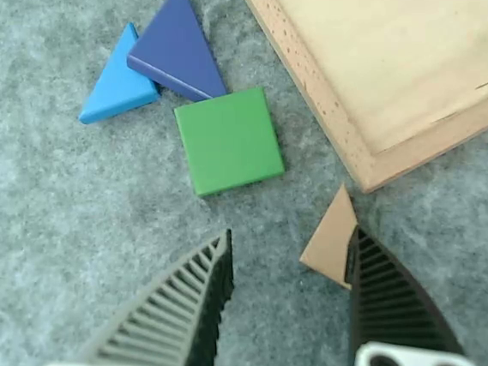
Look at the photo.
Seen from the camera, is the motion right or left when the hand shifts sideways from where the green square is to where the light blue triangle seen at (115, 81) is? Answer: left
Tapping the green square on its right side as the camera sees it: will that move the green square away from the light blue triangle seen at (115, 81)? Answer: no
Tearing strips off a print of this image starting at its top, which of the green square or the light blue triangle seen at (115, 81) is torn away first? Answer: the light blue triangle
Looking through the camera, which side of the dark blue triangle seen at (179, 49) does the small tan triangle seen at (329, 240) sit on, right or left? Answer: right
